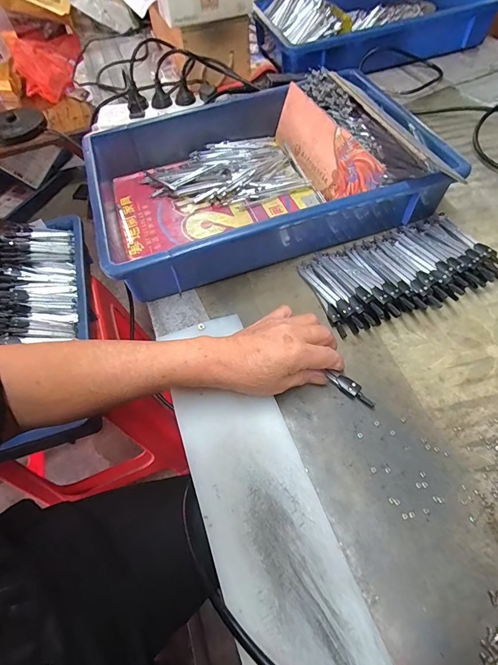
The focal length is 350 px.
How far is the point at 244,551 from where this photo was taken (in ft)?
0.890

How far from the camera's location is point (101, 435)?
3.146ft

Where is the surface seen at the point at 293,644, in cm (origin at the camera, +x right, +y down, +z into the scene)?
(3.0, 21.2, 24.0)

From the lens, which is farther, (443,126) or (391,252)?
(443,126)

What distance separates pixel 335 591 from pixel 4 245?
665 millimetres

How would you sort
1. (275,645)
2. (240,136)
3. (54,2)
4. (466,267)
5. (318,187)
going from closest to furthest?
(275,645) → (466,267) → (318,187) → (240,136) → (54,2)

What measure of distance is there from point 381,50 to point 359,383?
0.643 metres

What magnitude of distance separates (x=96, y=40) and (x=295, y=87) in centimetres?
63.4

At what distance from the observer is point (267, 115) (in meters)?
0.542

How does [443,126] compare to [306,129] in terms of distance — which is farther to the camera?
[443,126]

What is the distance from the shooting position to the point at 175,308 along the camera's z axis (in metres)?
0.414

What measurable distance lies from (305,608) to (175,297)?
1.053 ft

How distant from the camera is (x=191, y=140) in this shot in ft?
1.783

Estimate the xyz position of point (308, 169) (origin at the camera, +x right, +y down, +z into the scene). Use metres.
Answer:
(0.086, -0.233, 0.504)

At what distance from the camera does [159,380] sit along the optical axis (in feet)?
0.991

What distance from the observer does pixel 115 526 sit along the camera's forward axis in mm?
379

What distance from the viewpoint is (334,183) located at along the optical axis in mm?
465

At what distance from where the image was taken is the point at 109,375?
0.967 ft

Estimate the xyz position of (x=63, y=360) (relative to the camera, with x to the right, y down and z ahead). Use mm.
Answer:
(-151, 23, 288)

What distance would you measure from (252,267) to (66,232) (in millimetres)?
418

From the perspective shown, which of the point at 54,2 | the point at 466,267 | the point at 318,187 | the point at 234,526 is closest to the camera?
the point at 234,526

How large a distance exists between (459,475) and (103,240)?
0.403 meters

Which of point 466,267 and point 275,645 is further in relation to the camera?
point 466,267
